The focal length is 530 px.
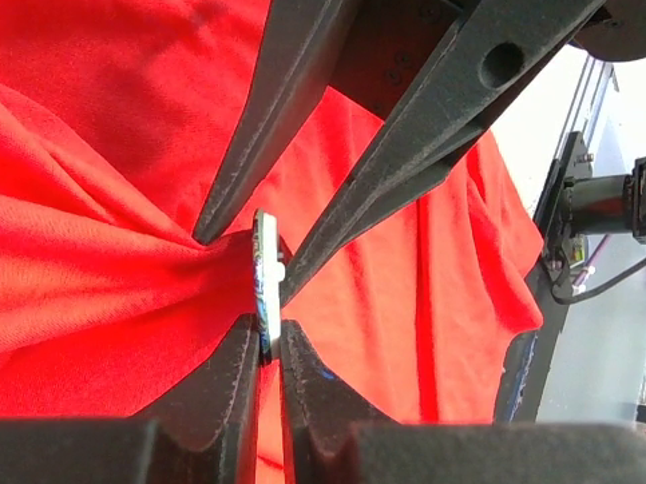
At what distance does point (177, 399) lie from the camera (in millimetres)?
84

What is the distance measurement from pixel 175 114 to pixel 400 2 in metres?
0.112

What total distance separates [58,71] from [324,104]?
0.481 ft

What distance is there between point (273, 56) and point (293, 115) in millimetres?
23

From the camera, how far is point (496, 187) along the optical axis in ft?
1.459

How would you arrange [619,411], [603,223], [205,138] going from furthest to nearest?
[619,411] → [603,223] → [205,138]

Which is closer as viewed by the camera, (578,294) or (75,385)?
(75,385)

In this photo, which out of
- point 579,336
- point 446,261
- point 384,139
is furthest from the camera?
point 579,336

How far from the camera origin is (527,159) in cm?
53.2

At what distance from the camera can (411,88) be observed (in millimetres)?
125

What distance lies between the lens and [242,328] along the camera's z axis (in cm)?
12.9

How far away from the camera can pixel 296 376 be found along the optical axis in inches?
3.88

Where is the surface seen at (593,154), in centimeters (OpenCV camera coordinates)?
(33.8, -10.9, 69.3)

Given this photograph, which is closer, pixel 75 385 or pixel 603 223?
pixel 75 385

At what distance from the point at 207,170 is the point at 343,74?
8.1 centimetres

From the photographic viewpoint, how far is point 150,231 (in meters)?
0.150

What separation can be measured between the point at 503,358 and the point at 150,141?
0.378m

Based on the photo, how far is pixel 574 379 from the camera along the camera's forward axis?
2.061 feet

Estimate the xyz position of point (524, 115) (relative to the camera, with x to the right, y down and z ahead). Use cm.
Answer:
(19.4, -12.2, 53.2)

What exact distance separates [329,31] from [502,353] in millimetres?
401

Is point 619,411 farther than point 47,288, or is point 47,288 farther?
point 619,411

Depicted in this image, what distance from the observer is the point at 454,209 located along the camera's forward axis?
0.406 meters

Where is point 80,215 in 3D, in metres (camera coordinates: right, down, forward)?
(-0.068, -0.007, 0.141)
